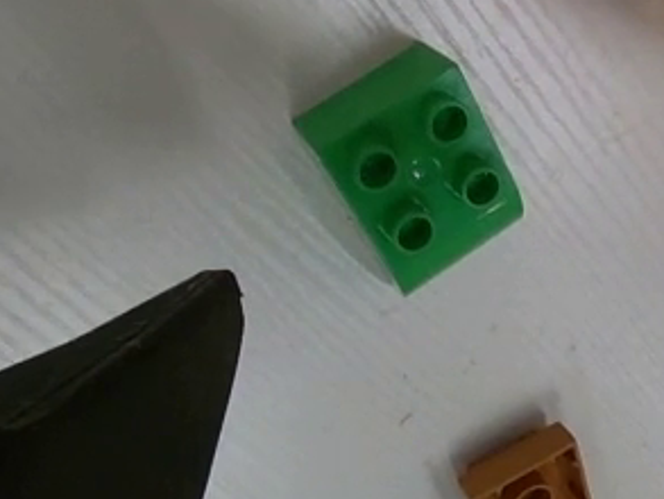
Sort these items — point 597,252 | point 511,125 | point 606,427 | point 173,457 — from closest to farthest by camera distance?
point 173,457
point 511,125
point 597,252
point 606,427

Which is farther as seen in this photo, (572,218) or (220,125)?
(572,218)

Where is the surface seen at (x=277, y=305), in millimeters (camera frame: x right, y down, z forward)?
(-11, 12, 195)

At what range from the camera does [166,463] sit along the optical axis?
0.411 ft

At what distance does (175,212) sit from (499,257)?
0.247 feet

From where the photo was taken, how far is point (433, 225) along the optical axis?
0.571ft

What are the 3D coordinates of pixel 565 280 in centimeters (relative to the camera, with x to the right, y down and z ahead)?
(5.8, 0.8, 21.7)

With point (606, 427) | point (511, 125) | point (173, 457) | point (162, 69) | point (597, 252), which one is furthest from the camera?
point (606, 427)

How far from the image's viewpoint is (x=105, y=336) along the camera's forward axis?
0.119 m

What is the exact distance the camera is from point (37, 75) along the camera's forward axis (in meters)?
0.162

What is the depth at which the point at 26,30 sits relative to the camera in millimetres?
158

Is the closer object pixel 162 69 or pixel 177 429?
pixel 177 429

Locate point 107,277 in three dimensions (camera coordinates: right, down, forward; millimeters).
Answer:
(-42, 5, 182)

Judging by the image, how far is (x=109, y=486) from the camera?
4.27 inches

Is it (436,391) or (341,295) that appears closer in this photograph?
(341,295)

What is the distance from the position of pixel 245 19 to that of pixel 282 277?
55 millimetres

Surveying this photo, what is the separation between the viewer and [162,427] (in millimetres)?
123

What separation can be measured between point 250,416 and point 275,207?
50 millimetres

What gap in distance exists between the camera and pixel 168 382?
126 millimetres

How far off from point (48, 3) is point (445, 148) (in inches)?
2.90

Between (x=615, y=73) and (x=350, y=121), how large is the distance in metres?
0.070

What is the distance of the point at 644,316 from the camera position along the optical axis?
23.1 centimetres

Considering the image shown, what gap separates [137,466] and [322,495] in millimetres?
114
